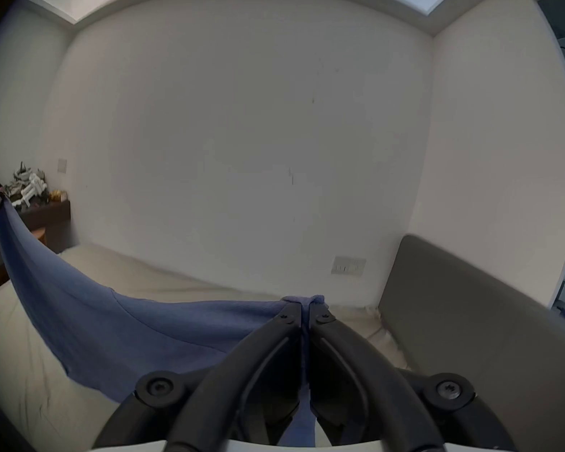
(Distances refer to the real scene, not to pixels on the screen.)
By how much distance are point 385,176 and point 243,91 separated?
32.28 inches

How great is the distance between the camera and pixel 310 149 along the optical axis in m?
0.897

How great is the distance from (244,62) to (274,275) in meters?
1.116

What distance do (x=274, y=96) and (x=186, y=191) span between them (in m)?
0.636

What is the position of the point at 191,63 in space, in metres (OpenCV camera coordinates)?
(-0.537, -0.879, 0.825)

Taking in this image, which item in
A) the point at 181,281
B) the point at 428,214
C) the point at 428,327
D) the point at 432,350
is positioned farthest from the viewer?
the point at 181,281

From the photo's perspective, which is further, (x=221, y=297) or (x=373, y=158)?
(x=221, y=297)

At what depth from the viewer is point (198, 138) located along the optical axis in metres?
0.914

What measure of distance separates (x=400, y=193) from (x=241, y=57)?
1089mm

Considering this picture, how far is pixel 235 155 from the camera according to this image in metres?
0.923

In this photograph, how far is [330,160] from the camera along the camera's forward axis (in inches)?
35.49

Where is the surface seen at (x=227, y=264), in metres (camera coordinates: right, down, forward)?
(-0.291, 0.198, 1.040)

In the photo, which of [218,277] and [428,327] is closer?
[428,327]

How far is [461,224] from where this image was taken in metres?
0.619

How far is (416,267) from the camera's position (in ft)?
2.633

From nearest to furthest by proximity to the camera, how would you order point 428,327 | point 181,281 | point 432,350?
point 432,350 < point 428,327 < point 181,281

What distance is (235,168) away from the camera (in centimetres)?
93.6

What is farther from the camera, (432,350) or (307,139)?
(307,139)

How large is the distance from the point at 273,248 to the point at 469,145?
1050 mm

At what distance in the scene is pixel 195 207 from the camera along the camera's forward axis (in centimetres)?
98.6

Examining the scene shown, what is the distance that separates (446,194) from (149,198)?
152.2 centimetres

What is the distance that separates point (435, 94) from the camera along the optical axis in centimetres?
76.2

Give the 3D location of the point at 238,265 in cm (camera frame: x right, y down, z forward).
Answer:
(-22.9, 20.6, 103.9)
